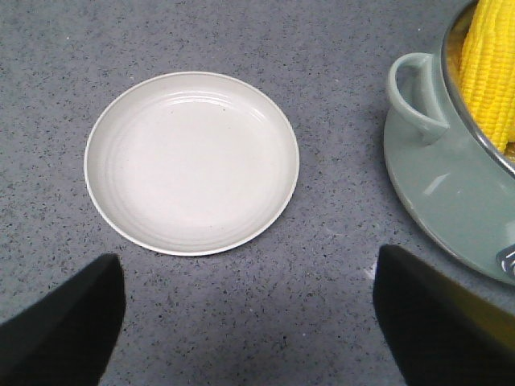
### Quick one: the white plate or the bright yellow husked corn cob, which is farther out from the camera?
The white plate

### Could you tell me the width of the white plate in mm? A rough figure will do.
Roughly 194 mm

